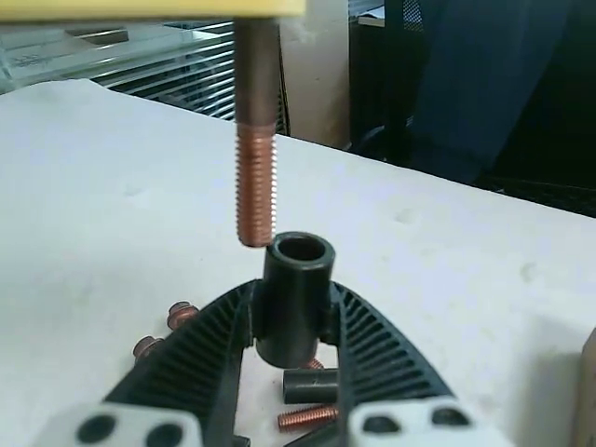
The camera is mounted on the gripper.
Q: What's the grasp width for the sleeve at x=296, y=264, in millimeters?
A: Best guess: 20 millimeters.
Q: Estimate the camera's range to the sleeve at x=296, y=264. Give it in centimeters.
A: About 11.4 centimeters from the camera.
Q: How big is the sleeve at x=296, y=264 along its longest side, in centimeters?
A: It measures roughly 4.2 centimeters.
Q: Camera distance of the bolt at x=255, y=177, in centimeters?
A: It's about 9.8 centimeters away.
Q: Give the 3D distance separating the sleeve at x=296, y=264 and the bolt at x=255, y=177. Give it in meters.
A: 0.029 meters
